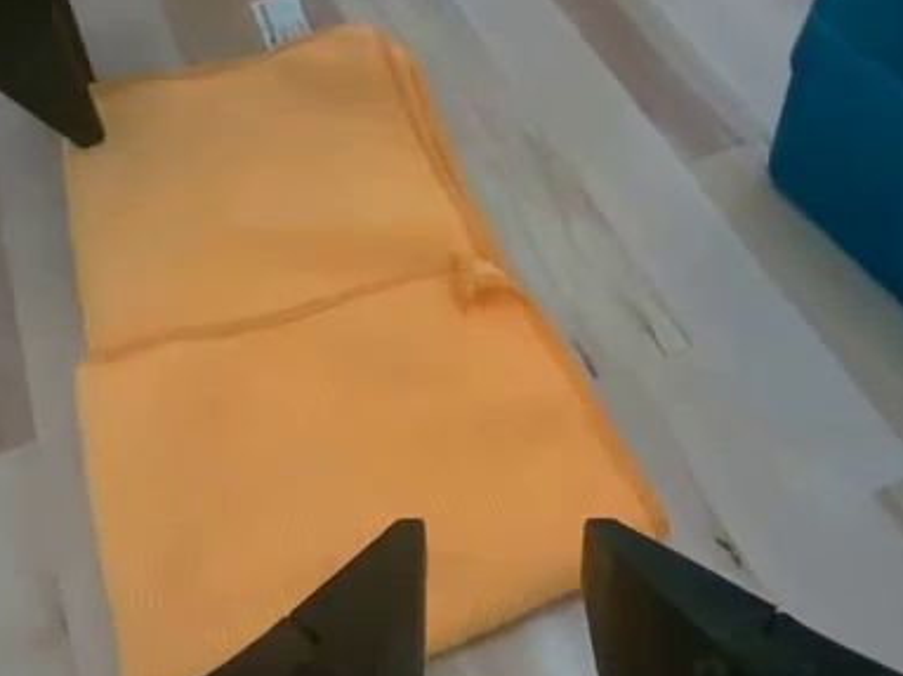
Which way, left or right, should a helper shove the small white tag at pixel (284, 24), as seen by the camera, so the gap between it and the gripper shrinks?
right
Which direction, left or right, would a camera pan that heads toward the small white tag at pixel (284, 24)?
left
